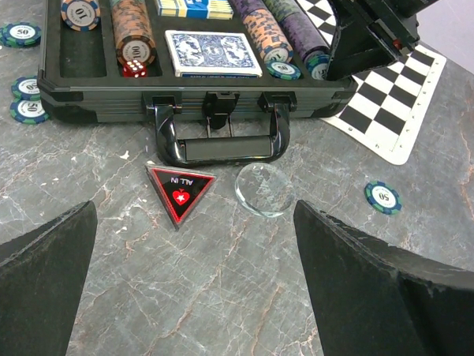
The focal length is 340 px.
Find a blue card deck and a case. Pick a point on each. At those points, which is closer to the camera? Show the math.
Blue card deck: pixel (213, 53), depth ~ 34.9 cm
Case: pixel (105, 102), depth ~ 30.8 cm
Compare the depths: 30.8 < 34.9
Closer to the camera: case
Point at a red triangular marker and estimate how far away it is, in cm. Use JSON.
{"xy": [179, 190], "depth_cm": 30.4}
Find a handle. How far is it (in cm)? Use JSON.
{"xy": [219, 140], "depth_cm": 32.7}
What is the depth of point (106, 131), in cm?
33.6
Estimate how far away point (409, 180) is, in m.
0.39
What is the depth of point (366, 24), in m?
0.30
